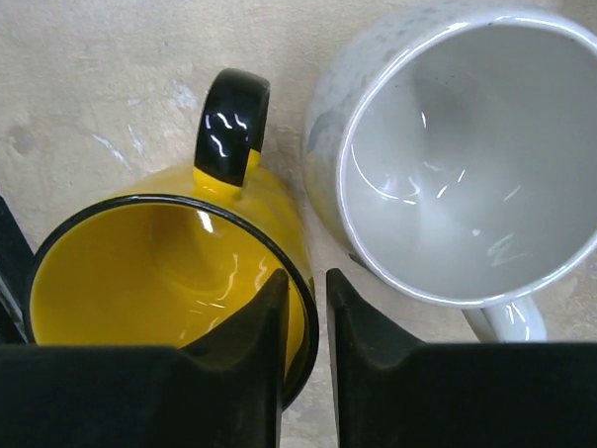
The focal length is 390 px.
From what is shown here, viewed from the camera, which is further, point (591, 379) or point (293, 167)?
point (293, 167)

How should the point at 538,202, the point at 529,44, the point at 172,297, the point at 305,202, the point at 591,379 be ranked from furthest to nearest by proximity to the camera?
the point at 305,202, the point at 172,297, the point at 538,202, the point at 529,44, the point at 591,379

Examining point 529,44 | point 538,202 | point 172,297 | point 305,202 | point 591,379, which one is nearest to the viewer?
point 591,379

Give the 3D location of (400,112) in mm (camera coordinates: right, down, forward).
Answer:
(47, -51, 176)

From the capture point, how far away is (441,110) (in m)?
0.175

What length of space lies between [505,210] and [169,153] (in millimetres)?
146

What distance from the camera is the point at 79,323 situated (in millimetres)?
130

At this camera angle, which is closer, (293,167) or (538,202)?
(538,202)

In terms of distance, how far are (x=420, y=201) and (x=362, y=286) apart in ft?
0.177

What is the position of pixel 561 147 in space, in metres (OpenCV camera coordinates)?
(0.080, -0.023, 0.114)

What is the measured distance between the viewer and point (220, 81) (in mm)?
105

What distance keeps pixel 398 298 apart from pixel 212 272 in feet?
0.328

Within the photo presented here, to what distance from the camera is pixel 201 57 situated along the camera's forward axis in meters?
0.171

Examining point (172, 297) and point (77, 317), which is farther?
point (172, 297)

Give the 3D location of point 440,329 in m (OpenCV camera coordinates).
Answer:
(0.080, 0.059, 0.214)

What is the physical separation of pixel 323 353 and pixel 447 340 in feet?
0.233

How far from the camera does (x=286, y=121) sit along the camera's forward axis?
0.179 metres

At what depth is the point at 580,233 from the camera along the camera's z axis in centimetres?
10.6

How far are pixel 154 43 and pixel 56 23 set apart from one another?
4.1 centimetres

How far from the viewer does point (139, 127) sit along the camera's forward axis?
0.181 m

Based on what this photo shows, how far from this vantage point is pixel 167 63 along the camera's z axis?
0.172 m

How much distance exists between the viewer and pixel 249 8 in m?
0.164

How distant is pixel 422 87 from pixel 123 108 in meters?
0.135
